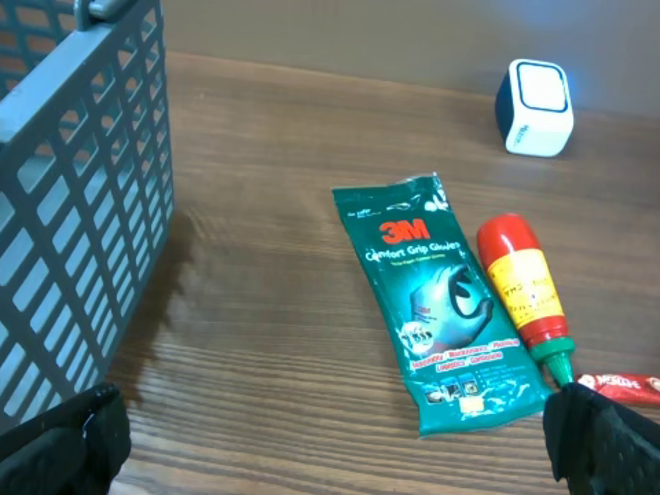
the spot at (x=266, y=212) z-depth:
0.517 meters
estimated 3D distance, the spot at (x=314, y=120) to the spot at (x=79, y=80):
0.440 meters
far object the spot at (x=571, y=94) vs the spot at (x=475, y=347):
The spot at (x=571, y=94)
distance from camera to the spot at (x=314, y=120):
0.638 meters
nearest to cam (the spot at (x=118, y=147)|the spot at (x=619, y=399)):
The spot at (x=118, y=147)
